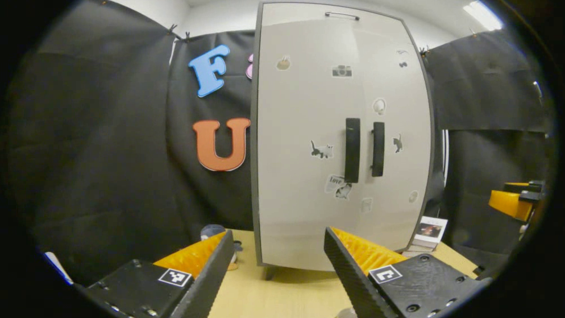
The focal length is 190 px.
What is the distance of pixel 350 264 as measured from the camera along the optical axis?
8.2 centimetres

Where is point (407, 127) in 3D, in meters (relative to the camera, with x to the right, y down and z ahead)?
(0.313, -0.085, 0.369)

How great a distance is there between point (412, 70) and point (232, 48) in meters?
0.943

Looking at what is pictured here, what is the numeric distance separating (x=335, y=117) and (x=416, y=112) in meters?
0.240

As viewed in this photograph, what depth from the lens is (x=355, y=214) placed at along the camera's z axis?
398 mm

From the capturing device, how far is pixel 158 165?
30.76 inches

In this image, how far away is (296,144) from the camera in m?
0.396

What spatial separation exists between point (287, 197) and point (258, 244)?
0.616 ft

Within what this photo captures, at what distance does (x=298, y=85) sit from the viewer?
378 millimetres

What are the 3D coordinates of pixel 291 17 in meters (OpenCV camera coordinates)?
(0.030, -0.462, 0.373)

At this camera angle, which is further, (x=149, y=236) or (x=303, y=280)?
(x=149, y=236)

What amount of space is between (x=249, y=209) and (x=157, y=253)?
64.7 cm

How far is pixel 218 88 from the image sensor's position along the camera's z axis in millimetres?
896

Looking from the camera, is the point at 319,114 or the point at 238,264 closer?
the point at 319,114

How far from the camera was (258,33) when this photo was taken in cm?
38.8

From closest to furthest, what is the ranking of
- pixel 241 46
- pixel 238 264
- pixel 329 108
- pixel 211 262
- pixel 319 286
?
pixel 211 262, pixel 329 108, pixel 319 286, pixel 238 264, pixel 241 46

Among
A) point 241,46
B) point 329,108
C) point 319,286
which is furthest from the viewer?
point 241,46

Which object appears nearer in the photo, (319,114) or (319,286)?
(319,114)

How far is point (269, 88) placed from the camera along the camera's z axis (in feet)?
1.287

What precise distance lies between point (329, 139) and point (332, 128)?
2.8cm

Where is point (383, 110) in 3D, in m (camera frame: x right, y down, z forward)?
(0.237, -0.127, 0.363)

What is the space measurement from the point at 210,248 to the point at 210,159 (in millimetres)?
937

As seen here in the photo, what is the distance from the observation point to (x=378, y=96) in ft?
1.180
